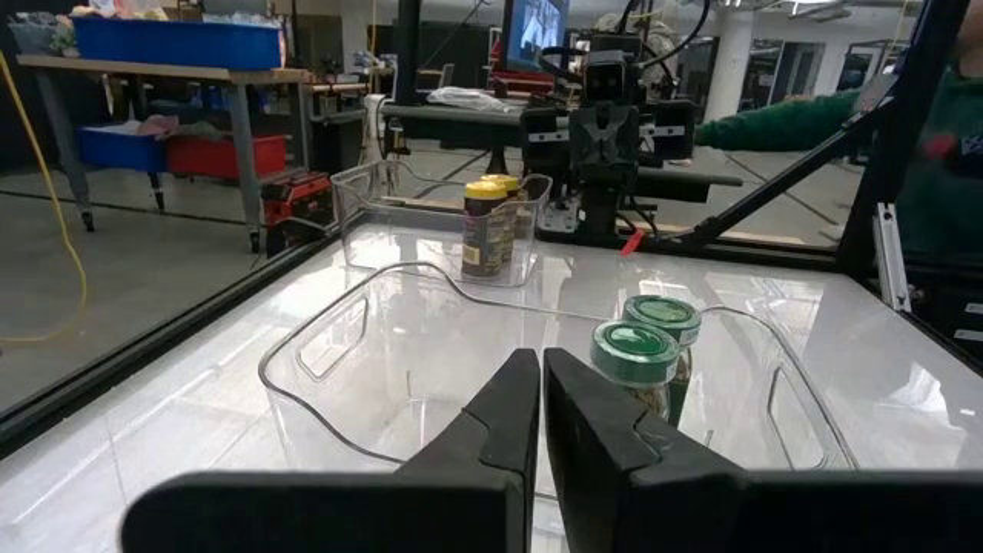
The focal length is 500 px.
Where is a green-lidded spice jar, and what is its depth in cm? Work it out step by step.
Location: (633, 347)
Edges: (597, 326), (670, 379)
Size in pixels = √((670 - 597)² + (379 - 326)²) = 90 px
Actual size ≈ 4.5 cm
Depth = focal length × actual size / size in pixels = 500 × 4.5 / 90 = 25.0 cm
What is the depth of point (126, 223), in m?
3.282
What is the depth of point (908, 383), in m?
0.436
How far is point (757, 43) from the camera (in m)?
3.599
